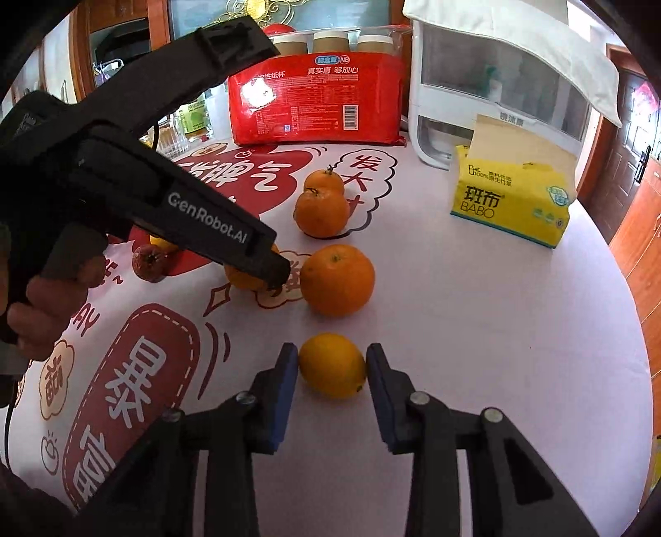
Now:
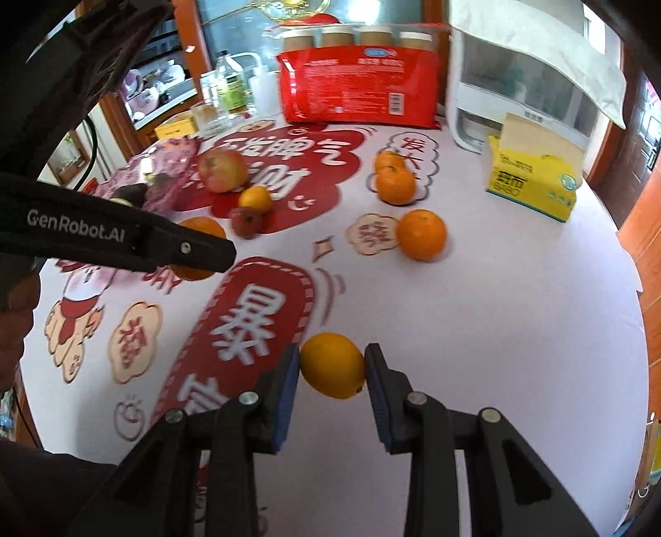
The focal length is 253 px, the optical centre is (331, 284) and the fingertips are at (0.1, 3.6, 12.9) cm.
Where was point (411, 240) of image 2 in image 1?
[316, 289]
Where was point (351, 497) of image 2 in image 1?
out of view
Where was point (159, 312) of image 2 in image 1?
[73, 354]
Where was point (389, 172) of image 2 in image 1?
[308, 195]
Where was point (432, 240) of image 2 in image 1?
[345, 289]
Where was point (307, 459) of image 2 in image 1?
out of view
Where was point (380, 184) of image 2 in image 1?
[299, 212]
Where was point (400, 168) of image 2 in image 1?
[329, 191]
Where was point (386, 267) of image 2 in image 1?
[287, 325]
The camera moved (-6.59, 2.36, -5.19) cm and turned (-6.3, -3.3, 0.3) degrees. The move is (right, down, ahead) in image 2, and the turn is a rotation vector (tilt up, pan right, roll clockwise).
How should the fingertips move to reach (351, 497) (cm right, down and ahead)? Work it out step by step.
In image 1: out of view, so can't triangulate
Depth ≈ 11.9 cm
Right of the camera ≈ 1.3 cm
Down from the camera ≈ 13.7 cm
From the fingertips = (right, down, depth) − fingertips = (1.3, 13.7, 11.9) − (0.1, 3.6, 12.9) = (1.2, 10.1, -1.0) cm
Would the fingertips close on that exact spot? no
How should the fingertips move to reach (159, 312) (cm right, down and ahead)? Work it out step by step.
In image 1: (73, 354)
Lens distortion: too large to triangulate
Depth ≈ 20.8 cm
Right of the camera ≈ -17.1 cm
Down from the camera ≈ 2.8 cm
From the fingertips = (right, down, depth) − fingertips = (-17.1, 2.8, 20.8) − (0.1, 3.6, 12.9) = (-17.2, -0.8, 7.9) cm
Would the fingertips close on that exact spot? no
